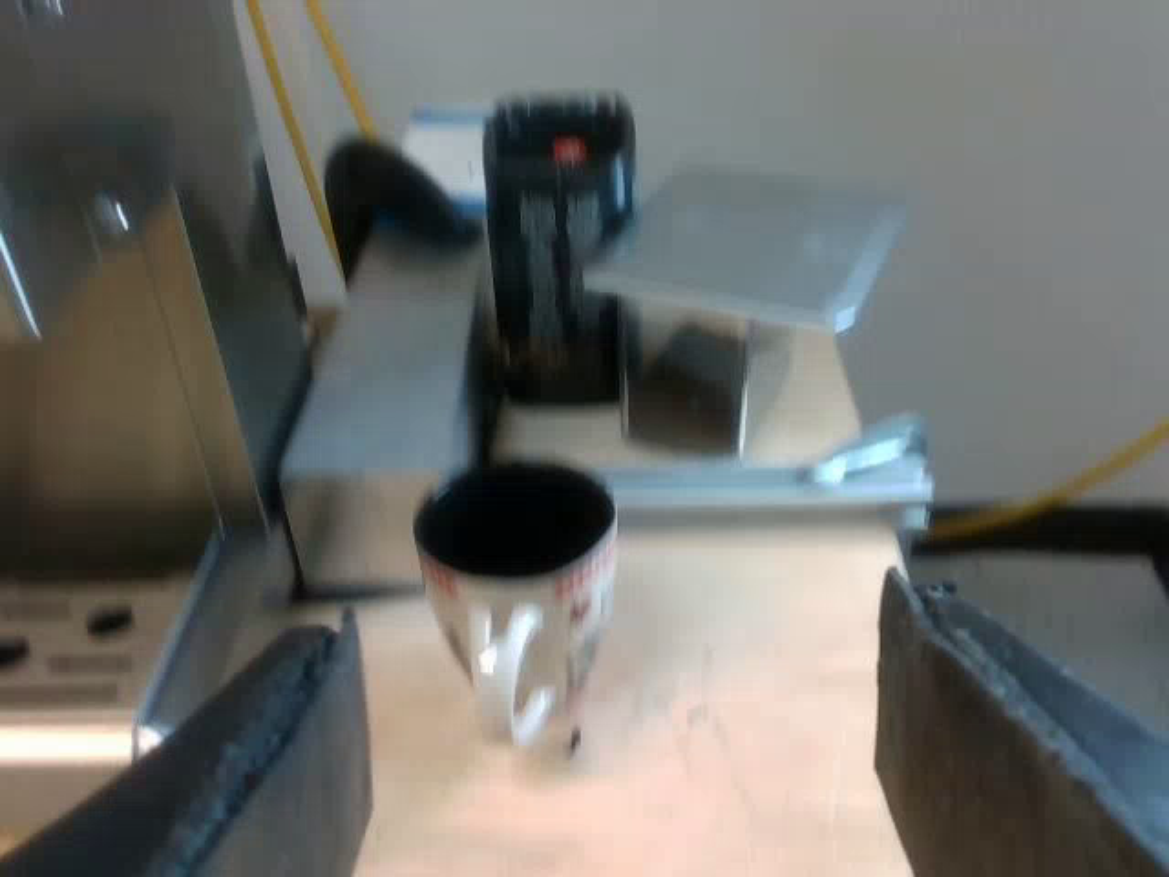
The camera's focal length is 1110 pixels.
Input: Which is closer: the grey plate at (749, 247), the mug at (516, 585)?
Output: Pretty sure it's the mug.
